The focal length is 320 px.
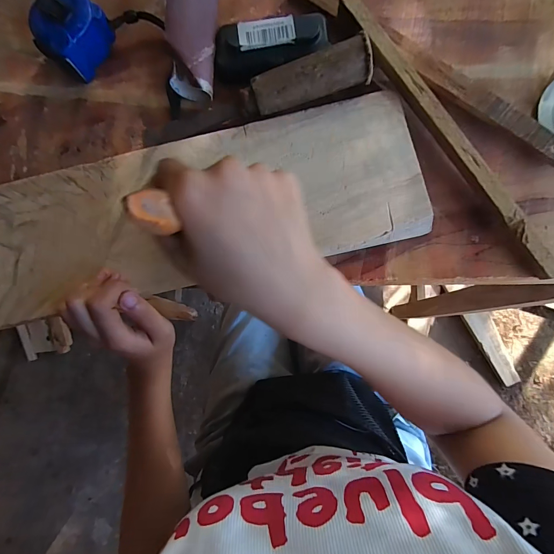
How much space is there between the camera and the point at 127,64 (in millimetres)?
328

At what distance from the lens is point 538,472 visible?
195mm

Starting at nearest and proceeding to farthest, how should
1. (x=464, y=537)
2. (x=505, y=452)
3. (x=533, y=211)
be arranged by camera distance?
(x=464, y=537)
(x=505, y=452)
(x=533, y=211)

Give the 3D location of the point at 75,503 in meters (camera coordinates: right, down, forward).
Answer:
(-0.712, 0.802, 1.089)

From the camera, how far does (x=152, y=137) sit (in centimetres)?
30.7

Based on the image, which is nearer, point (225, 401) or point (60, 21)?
point (60, 21)

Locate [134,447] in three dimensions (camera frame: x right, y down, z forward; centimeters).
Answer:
(-14.4, 17.3, 31.5)

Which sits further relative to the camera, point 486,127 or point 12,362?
point 12,362

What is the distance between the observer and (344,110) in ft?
0.959

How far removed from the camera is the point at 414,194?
0.901 ft

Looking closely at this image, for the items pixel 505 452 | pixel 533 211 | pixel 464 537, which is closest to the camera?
pixel 464 537

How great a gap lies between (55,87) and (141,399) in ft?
1.056

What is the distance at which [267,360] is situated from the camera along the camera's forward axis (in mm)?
490

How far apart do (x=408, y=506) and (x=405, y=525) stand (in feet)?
0.036

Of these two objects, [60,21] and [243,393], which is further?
[243,393]

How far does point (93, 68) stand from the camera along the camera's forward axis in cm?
31.8

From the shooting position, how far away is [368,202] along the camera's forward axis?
0.908ft

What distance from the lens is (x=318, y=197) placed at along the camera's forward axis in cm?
27.9

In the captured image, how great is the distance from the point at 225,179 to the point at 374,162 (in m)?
0.168

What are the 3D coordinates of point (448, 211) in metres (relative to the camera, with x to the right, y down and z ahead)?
(0.149, -0.056, 0.284)

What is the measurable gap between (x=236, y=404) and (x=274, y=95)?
0.388 meters

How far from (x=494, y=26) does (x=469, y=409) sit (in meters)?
0.344

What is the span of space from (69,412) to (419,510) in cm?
129.5
